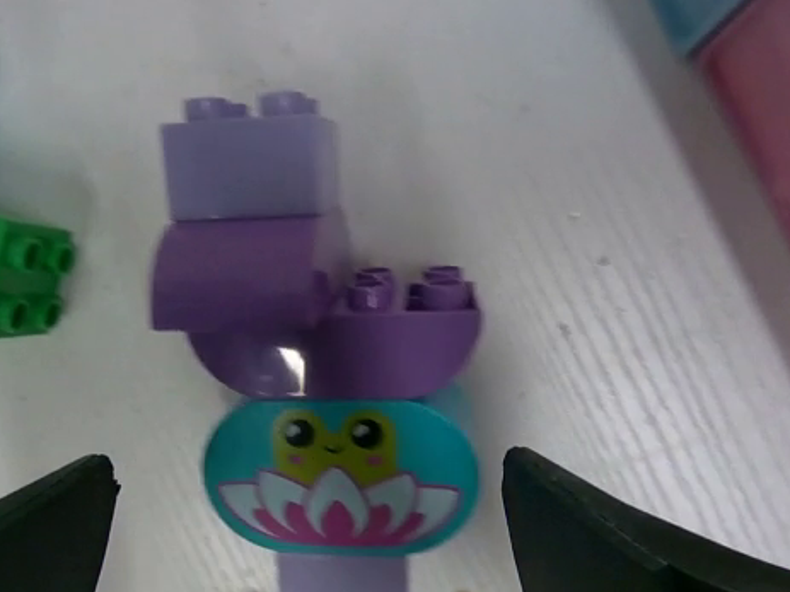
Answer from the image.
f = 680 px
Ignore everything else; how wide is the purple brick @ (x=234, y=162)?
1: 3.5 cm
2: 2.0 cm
2
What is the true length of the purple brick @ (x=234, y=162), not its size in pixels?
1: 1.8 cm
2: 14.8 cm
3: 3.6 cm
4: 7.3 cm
3
